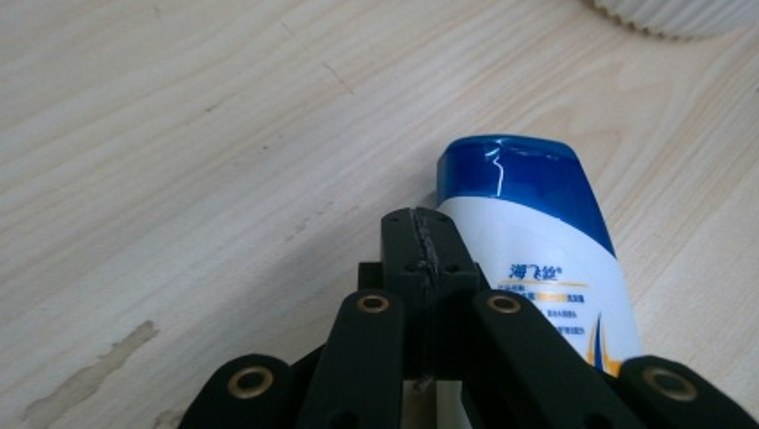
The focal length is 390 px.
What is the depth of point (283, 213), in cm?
13.6
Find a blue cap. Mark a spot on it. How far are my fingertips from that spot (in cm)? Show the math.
Where the fingertips would meet: at (412, 240), depth: about 11.4 cm
Blue cap: at (523, 170), depth: about 11.7 cm
Ahead = object depth - fingertip depth = 11.7 - 11.4 = 0.3 cm
Right of the fingertips: about 3.4 cm
Down from the fingertips: about -2.1 cm
Straight-line distance = sqrt(ahead^2 + right^2 + down^2) = sqrt(0.3^2 + 3.4^2 + (-2.1)^2) = 4.0 cm
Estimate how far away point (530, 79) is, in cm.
16.7
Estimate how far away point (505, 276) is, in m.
0.101
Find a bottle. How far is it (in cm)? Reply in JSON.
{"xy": [514, 193], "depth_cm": 11.5}
